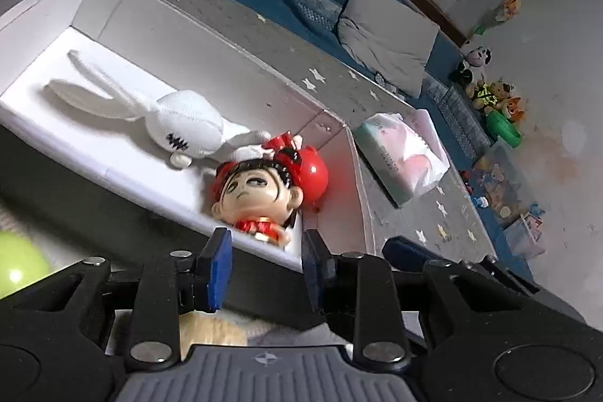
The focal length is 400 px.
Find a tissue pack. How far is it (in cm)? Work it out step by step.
Position in the image: (404, 156)
Endpoints: (383, 113), (426, 192)
Size in the image = √((426 - 383)² + (192 - 113)²) = 90 px
Physical size ≈ 11.5 cm
Depth = focal length × physical size / size in the image = 400 × 11.5 / 90 = 51.1 cm
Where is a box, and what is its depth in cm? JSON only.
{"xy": [13, 22], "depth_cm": 19.4}
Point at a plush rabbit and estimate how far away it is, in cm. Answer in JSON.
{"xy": [179, 115], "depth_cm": 27.4}
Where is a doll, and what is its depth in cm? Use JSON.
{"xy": [251, 189], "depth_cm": 26.4}
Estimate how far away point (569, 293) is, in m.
1.486
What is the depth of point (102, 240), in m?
0.210
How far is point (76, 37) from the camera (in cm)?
31.7
